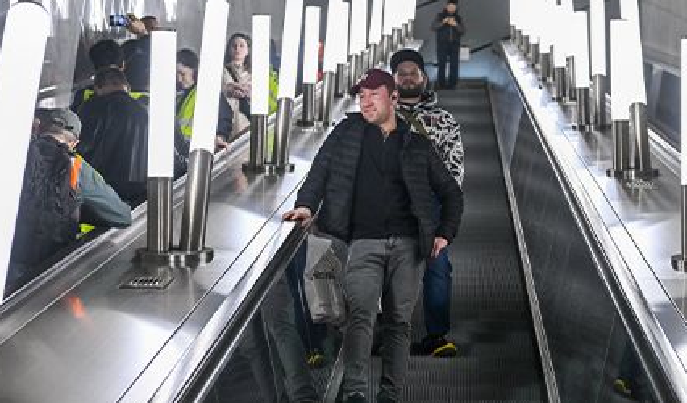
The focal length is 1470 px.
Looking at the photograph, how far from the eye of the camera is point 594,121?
1046 centimetres

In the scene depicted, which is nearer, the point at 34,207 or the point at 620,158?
the point at 34,207

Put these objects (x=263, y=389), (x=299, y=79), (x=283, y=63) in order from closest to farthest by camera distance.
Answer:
(x=263, y=389)
(x=283, y=63)
(x=299, y=79)

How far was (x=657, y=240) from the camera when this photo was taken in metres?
5.91

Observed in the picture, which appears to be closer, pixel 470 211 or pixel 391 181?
pixel 391 181

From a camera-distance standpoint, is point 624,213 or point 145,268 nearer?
point 145,268

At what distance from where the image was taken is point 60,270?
531 centimetres

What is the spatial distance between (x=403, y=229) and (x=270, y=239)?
36.7 inches

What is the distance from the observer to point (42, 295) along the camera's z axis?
4991 millimetres

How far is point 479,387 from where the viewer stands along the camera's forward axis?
24.0ft

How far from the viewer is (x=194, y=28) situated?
17962 millimetres

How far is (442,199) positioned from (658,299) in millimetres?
2056

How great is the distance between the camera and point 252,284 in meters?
4.79

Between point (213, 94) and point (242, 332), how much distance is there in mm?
1884

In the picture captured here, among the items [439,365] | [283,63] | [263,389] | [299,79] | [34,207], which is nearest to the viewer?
[263,389]

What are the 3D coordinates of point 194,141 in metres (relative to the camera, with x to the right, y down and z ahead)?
(-0.60, -0.25, 6.05)

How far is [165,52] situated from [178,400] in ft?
7.44

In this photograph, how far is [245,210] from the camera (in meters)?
7.17

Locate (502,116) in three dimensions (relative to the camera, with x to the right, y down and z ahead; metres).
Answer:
(1.73, -0.92, 15.95)

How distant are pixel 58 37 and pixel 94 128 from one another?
14.0 feet

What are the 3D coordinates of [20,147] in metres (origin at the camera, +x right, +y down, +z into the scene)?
(-0.67, -0.11, 3.11)

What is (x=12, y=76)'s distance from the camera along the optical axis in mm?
3133

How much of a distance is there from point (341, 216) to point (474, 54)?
78.9ft
